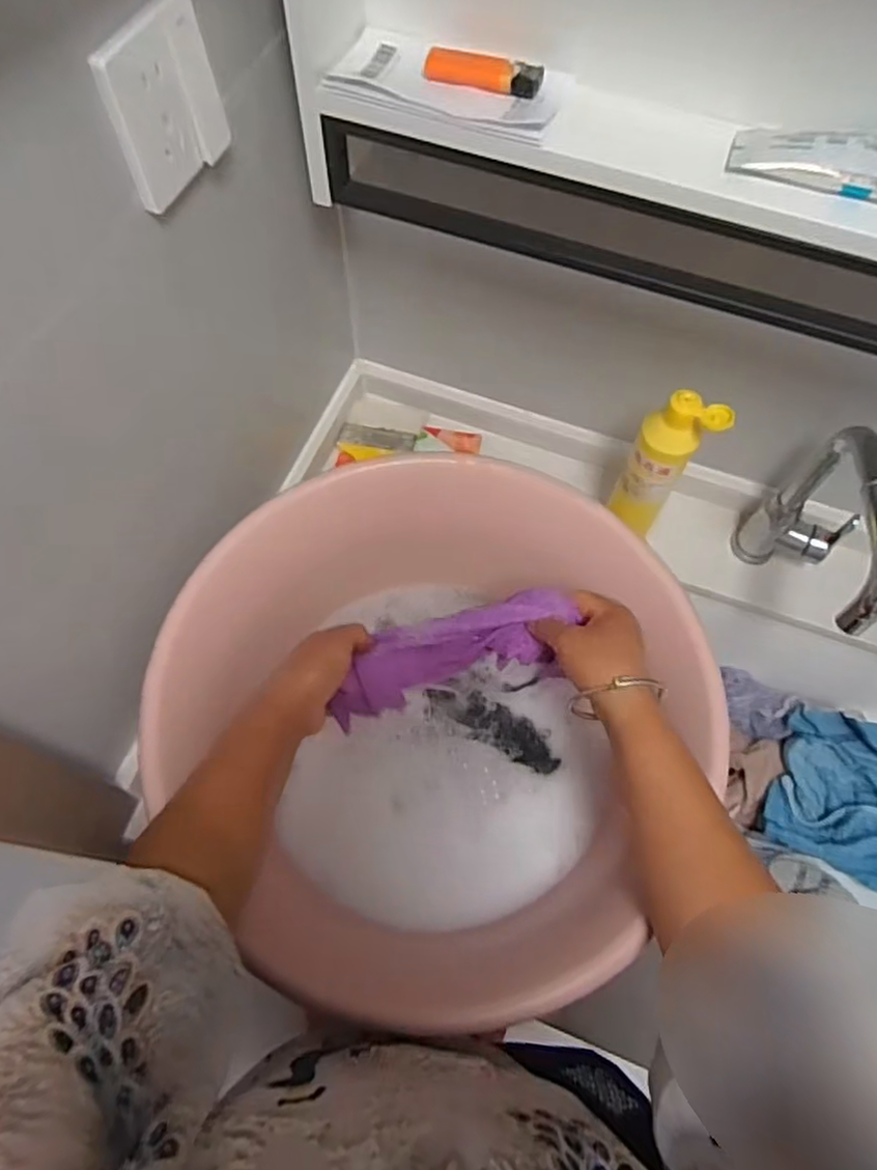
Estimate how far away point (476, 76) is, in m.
0.463
